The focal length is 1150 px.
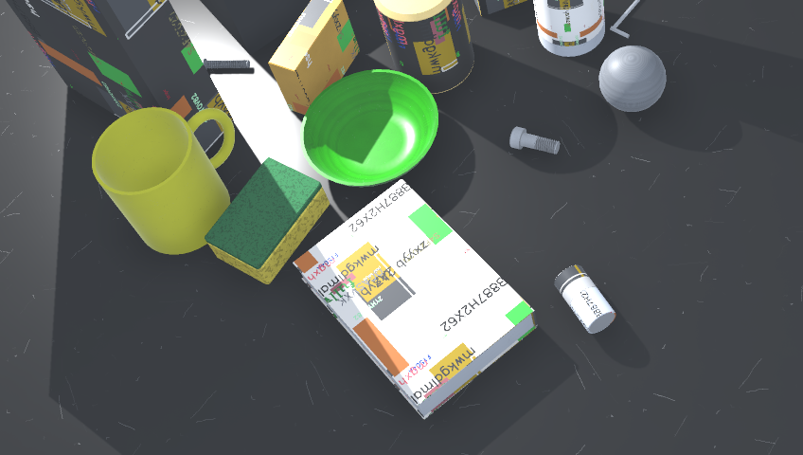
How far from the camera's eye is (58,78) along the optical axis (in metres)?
1.166

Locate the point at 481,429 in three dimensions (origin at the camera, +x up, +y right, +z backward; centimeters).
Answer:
(-15.6, 6.2, -88.9)

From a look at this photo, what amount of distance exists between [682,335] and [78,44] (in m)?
0.568

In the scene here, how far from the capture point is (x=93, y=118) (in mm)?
1130

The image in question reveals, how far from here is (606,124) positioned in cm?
100.9

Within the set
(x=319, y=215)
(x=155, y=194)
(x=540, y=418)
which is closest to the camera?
(x=540, y=418)

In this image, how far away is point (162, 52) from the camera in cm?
97.0

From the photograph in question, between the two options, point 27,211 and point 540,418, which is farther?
point 27,211

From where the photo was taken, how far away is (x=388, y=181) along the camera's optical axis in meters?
0.992

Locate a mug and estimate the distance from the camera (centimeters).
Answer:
[150,161], 104.2 centimeters

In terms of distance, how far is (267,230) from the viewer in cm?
97.9

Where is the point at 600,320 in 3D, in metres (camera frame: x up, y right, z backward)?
(-0.072, 0.155, -0.896)

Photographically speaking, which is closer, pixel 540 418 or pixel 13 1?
pixel 540 418

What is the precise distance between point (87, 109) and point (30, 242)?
151mm

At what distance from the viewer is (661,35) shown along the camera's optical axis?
104.6cm

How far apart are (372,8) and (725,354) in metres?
0.486

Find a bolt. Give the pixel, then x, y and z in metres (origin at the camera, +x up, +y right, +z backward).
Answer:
(225,63), at (0.159, -0.170, -1.120)

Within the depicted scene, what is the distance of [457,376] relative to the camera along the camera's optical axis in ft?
2.934

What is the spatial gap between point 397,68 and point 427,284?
0.231 m
